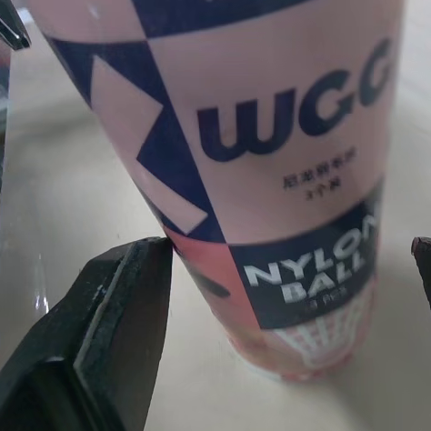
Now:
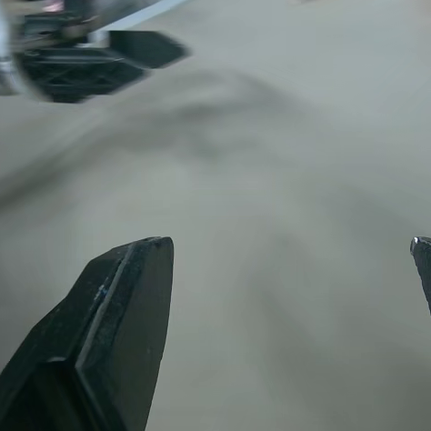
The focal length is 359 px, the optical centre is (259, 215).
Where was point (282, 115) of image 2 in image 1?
hidden
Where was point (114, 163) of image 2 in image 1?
hidden
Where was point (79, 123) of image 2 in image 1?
hidden
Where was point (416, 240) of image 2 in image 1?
on the gripper
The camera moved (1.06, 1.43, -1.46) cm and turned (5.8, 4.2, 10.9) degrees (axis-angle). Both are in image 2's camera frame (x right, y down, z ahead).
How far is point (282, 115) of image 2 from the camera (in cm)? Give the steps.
Match in image 1: hidden, so can't triangulate
Depth ≈ 26.2 cm
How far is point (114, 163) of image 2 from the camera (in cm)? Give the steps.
Match in image 1: hidden, so can't triangulate
Depth ≈ 27.9 cm
